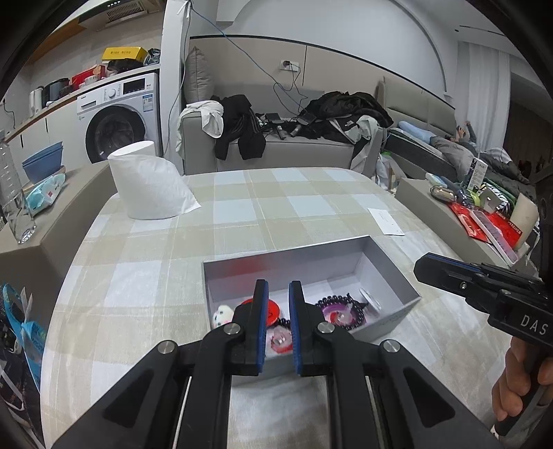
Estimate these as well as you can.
Q: At what distance from the camera does the spot at pixel (x=439, y=299) appear, in centimeters? A rough figure will do. Reply in plain English.
A: Approximately 22 cm.
Q: how far away is the checked bench @ (x=242, y=214) from the open grey box @ (x=391, y=273)
In centimeters, please. A rough figure will do. Reply in plain English.
A: I get 25 cm.
Q: Please compute the straight-line distance between the spot at pixel (x=439, y=299) and the jewelry @ (x=340, y=311). In centimeters, please. A rough figure will do. Reply in plain English.
A: ~17 cm
Q: Please tell me the depth of the jewelry @ (x=340, y=311) as seen from the camera. In centimeters, please. A rough figure will do. Reply in plain English.
A: Its depth is about 20 cm.
Q: nearer the camera? the spot at pixel (x=324, y=401) or the checked bench @ (x=242, y=214)
Reply in plain English.
A: Closer: the spot at pixel (x=324, y=401)
